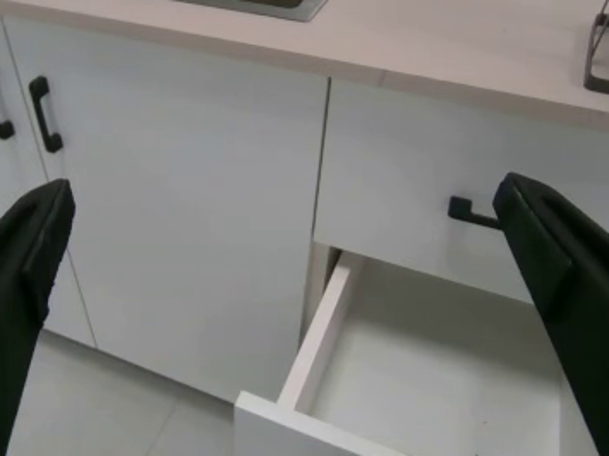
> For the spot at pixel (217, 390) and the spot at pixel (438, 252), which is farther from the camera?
The spot at pixel (217, 390), it's more distant.
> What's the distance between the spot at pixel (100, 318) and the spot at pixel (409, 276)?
Close to 51.9 centimetres.
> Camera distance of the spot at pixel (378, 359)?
The spot at pixel (378, 359) sits about 77.6 centimetres away.
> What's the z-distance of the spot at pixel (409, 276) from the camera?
About 87.4 centimetres from the camera.
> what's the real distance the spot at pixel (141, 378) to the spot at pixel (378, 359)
Estimated: 52.3 centimetres.
